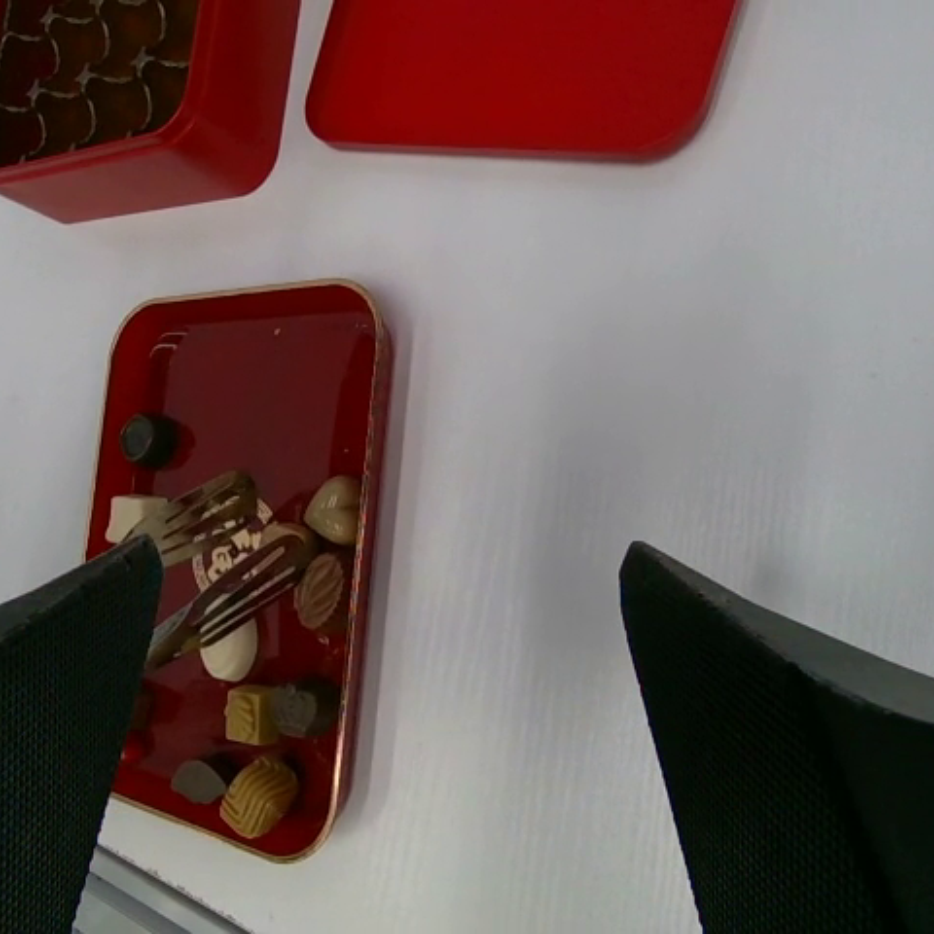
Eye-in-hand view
| axial distance tip to the flat red rectangular tray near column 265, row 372 (centimeters) | 18.3 |
| the flat red rectangular tray side-to-side offset from the gripper axis (centimeters; positive means right) | -6.3 |
